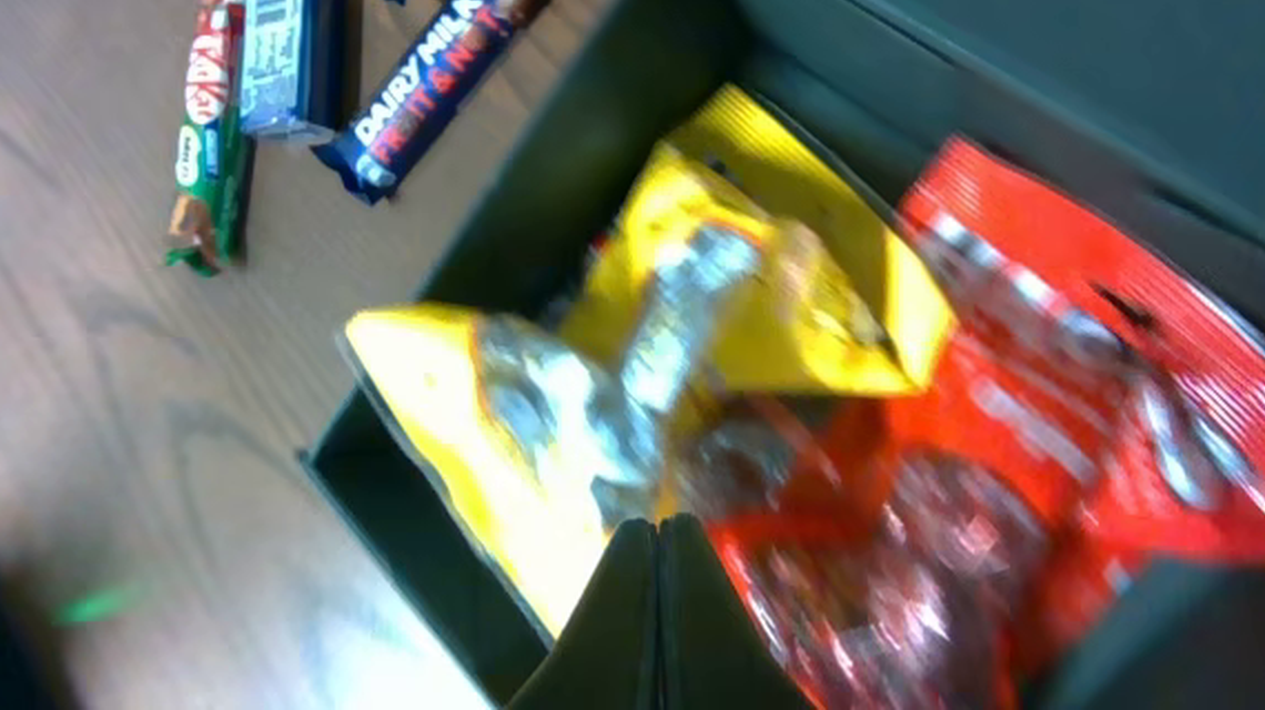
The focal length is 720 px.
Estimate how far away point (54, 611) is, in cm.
37.7
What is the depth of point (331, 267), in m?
0.311
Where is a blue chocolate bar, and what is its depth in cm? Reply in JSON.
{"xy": [291, 54], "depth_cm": 29.6}
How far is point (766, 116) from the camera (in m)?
0.212
